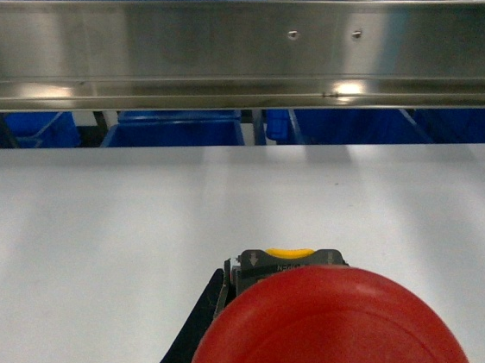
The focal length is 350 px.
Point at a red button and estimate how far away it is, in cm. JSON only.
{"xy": [332, 339], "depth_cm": 6.3}
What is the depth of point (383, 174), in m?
0.423
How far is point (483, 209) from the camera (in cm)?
38.7
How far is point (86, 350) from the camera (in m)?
0.277
